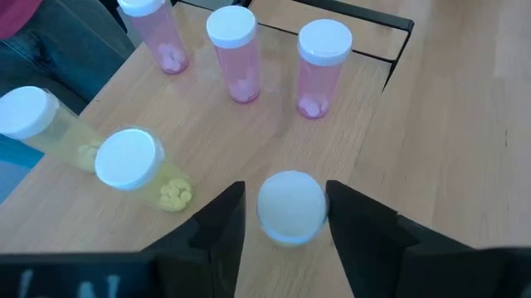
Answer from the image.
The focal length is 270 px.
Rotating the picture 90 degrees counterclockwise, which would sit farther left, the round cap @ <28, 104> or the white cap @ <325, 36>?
the white cap
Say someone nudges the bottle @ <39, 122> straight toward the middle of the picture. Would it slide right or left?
right
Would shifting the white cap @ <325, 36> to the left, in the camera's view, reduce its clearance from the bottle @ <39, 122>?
yes
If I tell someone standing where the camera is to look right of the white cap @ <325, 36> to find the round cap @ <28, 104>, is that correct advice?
no
